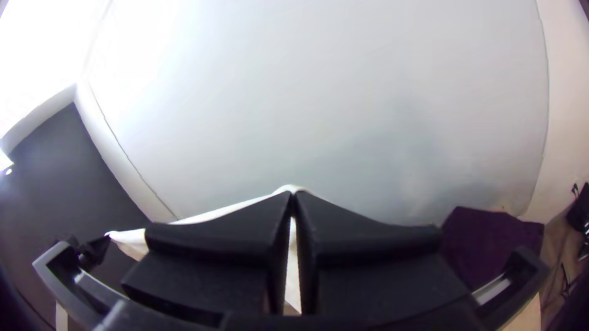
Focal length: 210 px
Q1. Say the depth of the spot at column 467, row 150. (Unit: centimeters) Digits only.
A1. 45.2

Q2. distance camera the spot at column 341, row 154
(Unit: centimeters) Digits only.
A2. 56.2

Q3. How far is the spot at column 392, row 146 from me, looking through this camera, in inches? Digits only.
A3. 20.1

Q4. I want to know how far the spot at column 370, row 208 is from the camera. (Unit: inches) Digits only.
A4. 25.0

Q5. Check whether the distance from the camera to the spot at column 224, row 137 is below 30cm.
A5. no

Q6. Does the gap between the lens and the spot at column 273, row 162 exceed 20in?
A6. yes

